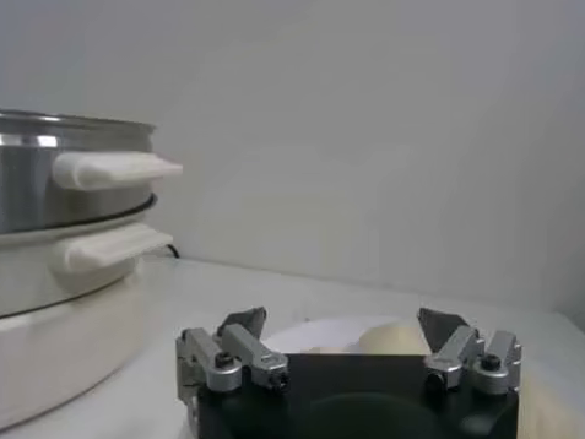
How far back from the lens is the spot at x=93, y=221?
a: 30.9 centimetres
b: 15.7 centimetres
-> a
checking depth order, the spot at x=204, y=104 or the spot at x=101, y=173 nearer the camera?
a: the spot at x=101, y=173
b: the spot at x=204, y=104
-> a
Distance from camera to the spot at x=377, y=369: does it exceed 6 centimetres?
a: No
b: Yes
-> b
How far into the scene is the spot at x=39, y=169, counting from the camera?
a: 10.1 centimetres
b: 16.5 centimetres
c: 44.3 centimetres
d: 27.0 centimetres
-> d
